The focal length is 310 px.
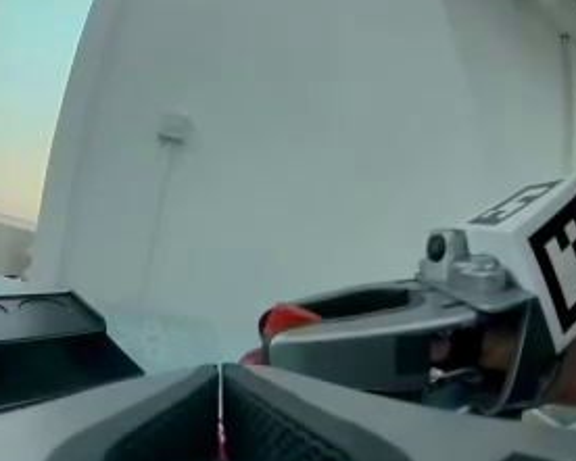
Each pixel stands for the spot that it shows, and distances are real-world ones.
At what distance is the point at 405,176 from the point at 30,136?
1543 mm

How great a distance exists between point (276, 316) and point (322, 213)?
90.6 cm

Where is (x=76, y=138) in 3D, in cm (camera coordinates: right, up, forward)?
(-64.2, 28.4, 80.1)

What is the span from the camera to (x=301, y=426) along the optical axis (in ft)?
0.23

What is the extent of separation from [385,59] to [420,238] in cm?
67.4

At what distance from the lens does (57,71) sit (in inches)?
40.19

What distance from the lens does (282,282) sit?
1044 millimetres

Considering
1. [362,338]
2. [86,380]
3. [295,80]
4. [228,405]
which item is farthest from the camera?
[295,80]

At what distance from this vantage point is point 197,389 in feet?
0.30

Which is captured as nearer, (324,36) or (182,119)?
(182,119)

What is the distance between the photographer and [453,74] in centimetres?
117.5

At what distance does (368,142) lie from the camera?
108.6 cm

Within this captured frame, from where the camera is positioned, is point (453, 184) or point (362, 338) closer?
point (362, 338)

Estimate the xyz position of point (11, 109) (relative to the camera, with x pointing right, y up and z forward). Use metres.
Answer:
(-1.188, 0.534, 0.987)

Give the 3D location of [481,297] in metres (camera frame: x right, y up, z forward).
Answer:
(0.097, -0.033, 0.150)

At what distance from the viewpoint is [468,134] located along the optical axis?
3.977ft

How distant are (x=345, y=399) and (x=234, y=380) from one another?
1.40 inches

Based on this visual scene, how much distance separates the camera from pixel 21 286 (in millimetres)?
594

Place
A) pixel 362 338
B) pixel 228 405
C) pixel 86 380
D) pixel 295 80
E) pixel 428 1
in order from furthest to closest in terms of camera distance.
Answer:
pixel 428 1, pixel 295 80, pixel 86 380, pixel 362 338, pixel 228 405

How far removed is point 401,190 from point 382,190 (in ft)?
0.26

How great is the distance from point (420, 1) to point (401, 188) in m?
0.80

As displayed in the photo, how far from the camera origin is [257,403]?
0.278 feet

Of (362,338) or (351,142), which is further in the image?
(351,142)
